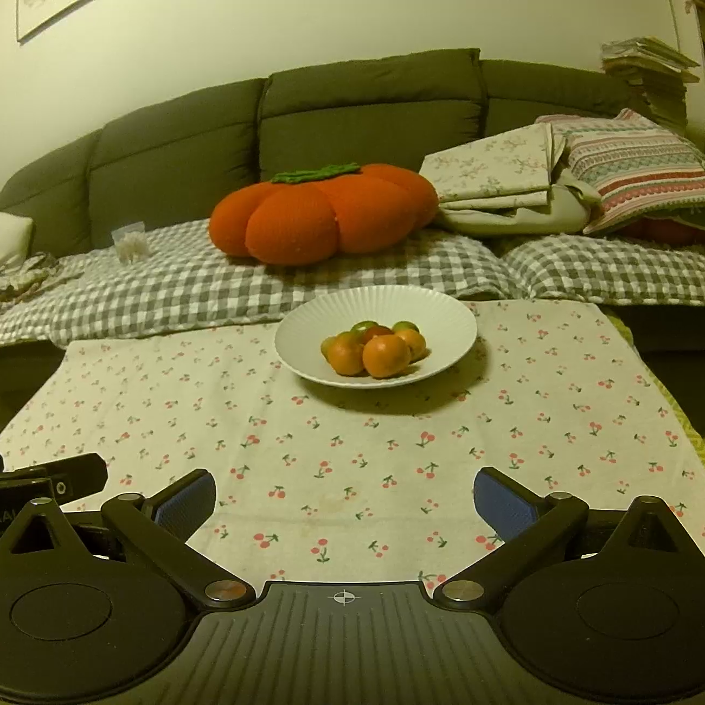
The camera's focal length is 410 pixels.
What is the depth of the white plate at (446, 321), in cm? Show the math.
Physical size ≈ 20.8 cm
Edges: (275, 347), (476, 326)
Size in pixels = sqrt((476 - 275)^2 + (347 - 326)^2) = 202 px
Depth = focal length * physical size / size in pixels = 410 * 20.8 / 202 = 42.2 cm
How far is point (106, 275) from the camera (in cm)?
66.0
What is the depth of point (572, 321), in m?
0.43
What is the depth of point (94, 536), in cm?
7.3
